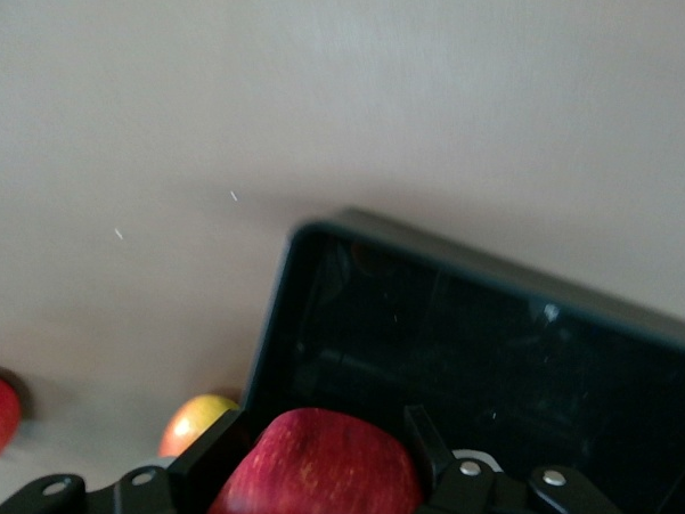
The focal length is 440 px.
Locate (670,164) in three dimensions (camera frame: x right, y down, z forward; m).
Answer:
(0.199, -0.056, 0.260)

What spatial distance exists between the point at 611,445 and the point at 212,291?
0.312 m

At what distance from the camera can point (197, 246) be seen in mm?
311

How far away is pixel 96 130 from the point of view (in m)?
0.296

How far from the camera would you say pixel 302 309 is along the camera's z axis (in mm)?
312

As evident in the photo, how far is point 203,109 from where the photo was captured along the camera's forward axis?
0.284 m

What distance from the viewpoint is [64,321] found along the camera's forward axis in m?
0.341

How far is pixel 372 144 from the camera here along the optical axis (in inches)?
10.94

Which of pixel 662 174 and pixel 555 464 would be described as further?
pixel 555 464

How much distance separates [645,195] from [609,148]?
3.8cm

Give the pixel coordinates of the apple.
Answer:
(311,471)

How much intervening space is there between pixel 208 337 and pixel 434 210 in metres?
0.189

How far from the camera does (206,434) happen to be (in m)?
0.135

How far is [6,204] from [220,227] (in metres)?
0.158

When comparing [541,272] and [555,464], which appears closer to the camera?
[541,272]

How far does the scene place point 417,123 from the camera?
27.1 cm

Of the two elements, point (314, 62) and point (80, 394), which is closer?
point (314, 62)

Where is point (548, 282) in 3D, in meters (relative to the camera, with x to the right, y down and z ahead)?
(0.136, 0.016, 0.286)
